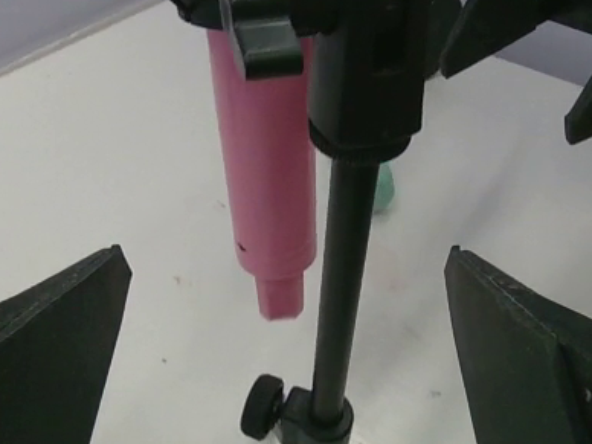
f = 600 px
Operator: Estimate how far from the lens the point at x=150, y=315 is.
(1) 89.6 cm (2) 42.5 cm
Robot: 2
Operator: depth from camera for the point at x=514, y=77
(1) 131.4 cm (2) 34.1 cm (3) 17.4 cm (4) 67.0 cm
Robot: 4
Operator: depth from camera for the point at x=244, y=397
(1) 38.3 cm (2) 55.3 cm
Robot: 1
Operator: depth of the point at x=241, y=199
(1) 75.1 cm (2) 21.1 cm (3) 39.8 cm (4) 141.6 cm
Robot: 2
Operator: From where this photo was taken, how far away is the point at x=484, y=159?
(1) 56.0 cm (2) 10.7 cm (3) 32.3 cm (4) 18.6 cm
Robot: 1
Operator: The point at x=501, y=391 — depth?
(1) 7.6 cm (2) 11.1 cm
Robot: 2
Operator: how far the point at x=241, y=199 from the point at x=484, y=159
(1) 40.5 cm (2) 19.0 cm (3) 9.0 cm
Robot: 1
